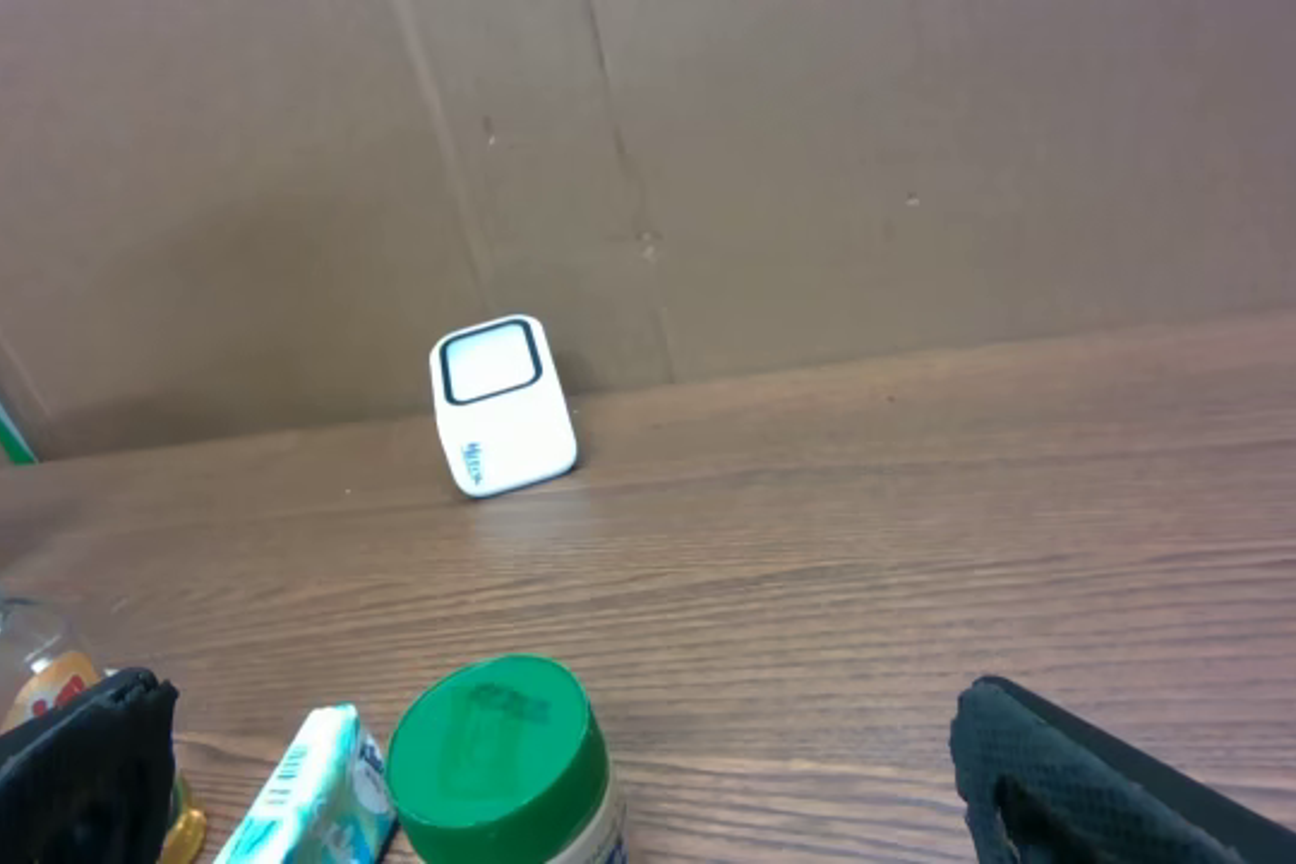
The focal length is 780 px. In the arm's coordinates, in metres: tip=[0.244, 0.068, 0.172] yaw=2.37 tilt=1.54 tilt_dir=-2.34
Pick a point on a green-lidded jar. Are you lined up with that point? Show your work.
Green-lidded jar: pixel (502, 783)
Going straight down, the gripper lands: below the image
Offset right in the image ≈ -0.050 m
Offset up in the image ≈ 0.082 m
Image right, in the arm's axes = (cos(yaw), sin(yaw)) = (cos(2.37), sin(2.37)) = (-0.717, 0.697)
Image up, in the arm's axes = (-sin(yaw), cos(yaw)) = (-0.697, -0.717)
Move = offset right · image right + offset up · image up = -0.050 · (-0.717, 0.697) + 0.082 · (-0.697, -0.717) = (-0.021, -0.094) m
Goal = tip + move = (0.244, 0.068) + (-0.021, -0.094) = (0.223, -0.026) m
Distance to move = √((-0.021)² + (-0.094)²) = 0.096 m
Lined up (within 0.02 m)? 0.096 ≥ 0.02, so no
